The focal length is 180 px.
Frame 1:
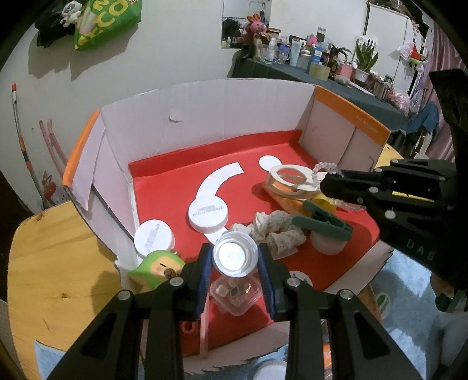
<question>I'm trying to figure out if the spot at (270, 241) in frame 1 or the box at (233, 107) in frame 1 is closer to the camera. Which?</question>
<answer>spot at (270, 241) in frame 1</answer>
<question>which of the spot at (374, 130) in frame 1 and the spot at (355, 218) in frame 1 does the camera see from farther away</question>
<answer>spot at (355, 218) in frame 1</answer>
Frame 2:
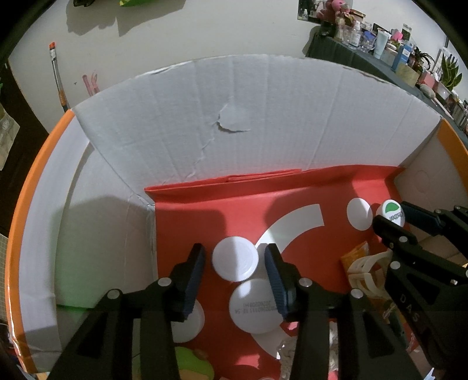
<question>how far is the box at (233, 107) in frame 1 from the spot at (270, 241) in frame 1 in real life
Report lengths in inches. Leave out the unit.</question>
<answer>6</answer>
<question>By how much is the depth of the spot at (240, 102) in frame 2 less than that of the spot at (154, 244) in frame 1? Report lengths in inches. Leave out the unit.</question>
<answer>3</answer>
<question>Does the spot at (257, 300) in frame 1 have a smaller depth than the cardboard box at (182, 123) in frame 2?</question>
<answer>no</answer>
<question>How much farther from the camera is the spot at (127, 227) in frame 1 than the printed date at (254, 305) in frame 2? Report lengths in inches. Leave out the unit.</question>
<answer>2</answer>
